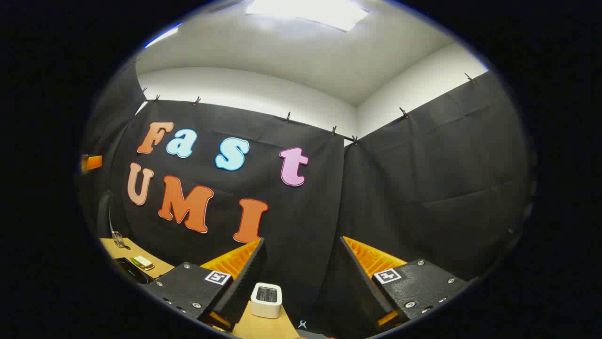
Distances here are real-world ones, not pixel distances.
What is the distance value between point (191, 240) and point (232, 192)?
42.5 centimetres

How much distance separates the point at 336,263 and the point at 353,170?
69.6cm

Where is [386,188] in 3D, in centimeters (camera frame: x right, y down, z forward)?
(44.0, 9.2, 69.1)

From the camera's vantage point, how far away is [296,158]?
91.4cm

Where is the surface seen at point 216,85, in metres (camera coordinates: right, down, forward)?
(-1.281, -1.480, 1.605)

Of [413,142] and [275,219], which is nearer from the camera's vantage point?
[413,142]

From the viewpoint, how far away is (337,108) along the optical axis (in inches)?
90.70

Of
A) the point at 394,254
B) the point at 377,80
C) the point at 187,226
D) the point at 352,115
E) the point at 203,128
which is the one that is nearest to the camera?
the point at 394,254

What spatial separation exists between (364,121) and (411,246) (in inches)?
82.67

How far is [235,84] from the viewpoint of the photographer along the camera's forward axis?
1.720 m

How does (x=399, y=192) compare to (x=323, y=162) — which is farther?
(x=323, y=162)

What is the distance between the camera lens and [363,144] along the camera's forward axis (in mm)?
996

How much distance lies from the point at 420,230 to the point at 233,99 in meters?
2.414

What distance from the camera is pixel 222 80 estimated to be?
64.37 inches

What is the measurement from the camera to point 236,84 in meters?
1.728

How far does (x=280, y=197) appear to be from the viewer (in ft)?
2.717

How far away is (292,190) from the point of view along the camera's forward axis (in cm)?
86.3
